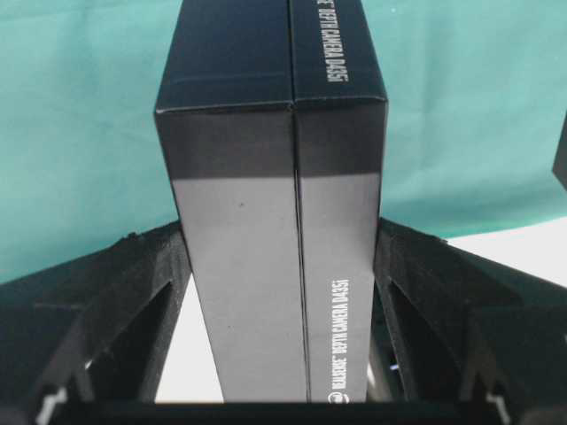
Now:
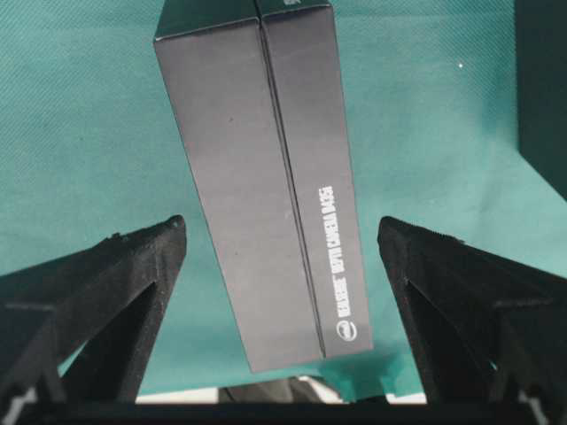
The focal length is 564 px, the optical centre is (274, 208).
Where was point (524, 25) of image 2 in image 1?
out of view
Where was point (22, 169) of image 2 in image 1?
[128, 92]
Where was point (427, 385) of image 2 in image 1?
on the gripper
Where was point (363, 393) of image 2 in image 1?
hidden
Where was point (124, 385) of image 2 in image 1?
on the gripper
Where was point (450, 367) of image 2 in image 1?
on the gripper
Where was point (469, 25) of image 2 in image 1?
out of view
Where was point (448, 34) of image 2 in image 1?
out of view
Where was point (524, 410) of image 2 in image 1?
on the gripper
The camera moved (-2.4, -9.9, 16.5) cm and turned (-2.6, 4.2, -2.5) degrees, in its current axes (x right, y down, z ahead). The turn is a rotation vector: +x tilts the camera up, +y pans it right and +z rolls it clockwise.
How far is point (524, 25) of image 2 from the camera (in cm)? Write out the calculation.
Match in image 1: out of view, so can't triangulate
Depth by eye ≈ 25.9 cm
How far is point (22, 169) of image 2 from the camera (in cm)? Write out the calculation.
Match in image 1: (128, 92)
Lens distortion: small
Corrected for the turn = (128, 92) rotated by (2.6, -4.2, 2.5) degrees = (87, 55)
Shift in y = 55 − 169 = -114 px
Pixels from centre = 55 − 208 = -153 px
Depth = (focal length × move down − pixels from centre × move ahead) ÷ shift = (564 × (-9.9) − (-153) × 16.5) ÷ (-114) = (-5583.6 − (-2524.5)) ÷ (-114) = -3059.1 ÷ (-114) = 26.8 cm
